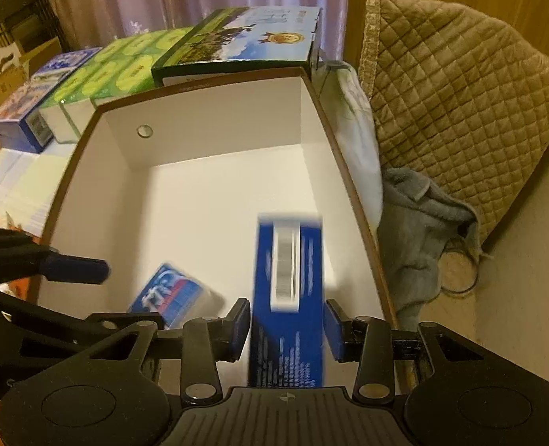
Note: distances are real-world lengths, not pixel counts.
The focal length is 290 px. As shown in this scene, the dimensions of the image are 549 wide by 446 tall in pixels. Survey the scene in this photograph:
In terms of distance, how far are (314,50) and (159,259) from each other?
316mm

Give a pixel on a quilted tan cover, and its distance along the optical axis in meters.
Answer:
[458, 92], 0.394 meters

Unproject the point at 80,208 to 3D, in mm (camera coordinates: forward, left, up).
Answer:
(244, 189, 16)

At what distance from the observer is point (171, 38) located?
0.45m

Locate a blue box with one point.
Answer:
(30, 95)

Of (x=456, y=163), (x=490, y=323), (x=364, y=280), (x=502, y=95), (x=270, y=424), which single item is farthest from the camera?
(x=490, y=323)

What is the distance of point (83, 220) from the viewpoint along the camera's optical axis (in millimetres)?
247

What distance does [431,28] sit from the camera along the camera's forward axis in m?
0.34

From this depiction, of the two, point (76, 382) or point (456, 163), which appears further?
point (456, 163)

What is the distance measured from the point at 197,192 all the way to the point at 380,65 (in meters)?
0.35

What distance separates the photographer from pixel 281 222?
135 mm

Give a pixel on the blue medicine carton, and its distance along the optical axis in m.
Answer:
(287, 289), 0.121 m

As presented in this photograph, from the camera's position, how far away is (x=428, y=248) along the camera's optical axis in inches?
23.08

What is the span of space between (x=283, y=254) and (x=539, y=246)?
65.1 cm

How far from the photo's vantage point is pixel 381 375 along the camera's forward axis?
2.41 inches

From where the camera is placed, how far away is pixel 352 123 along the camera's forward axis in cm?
40.3

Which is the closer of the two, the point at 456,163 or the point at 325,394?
the point at 325,394

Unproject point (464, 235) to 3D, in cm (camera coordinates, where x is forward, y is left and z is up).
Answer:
(57.8, -43.1, -2.4)

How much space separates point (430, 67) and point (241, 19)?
1.017ft

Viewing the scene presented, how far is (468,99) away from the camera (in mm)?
396
